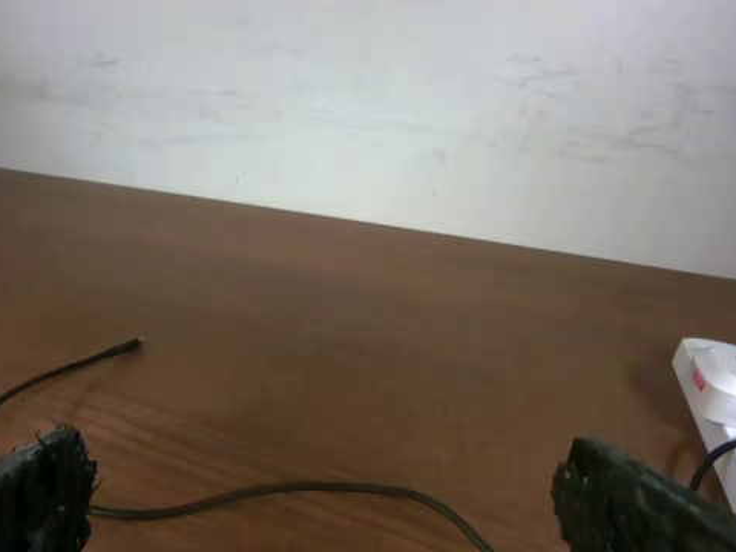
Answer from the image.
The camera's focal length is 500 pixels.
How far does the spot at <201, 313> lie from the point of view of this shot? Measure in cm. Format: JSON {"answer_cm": 44.0}
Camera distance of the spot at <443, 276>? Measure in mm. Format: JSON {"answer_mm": 534}
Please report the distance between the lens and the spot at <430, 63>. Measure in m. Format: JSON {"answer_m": 0.547}
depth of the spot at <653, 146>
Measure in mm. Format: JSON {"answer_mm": 535}
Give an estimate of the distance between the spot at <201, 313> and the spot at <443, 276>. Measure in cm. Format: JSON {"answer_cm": 25.0}
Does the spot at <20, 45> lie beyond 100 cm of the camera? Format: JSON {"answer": false}
